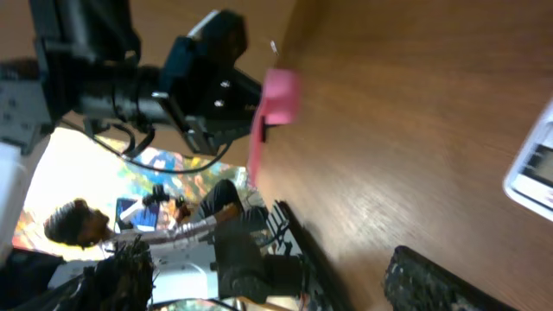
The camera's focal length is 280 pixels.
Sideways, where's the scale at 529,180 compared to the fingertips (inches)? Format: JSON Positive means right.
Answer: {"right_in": 7.4}
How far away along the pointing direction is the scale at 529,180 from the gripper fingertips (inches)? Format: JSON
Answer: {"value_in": 4.3}
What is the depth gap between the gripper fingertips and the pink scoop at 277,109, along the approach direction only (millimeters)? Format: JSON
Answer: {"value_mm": 145}
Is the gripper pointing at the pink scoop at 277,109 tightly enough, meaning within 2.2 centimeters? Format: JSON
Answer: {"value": true}
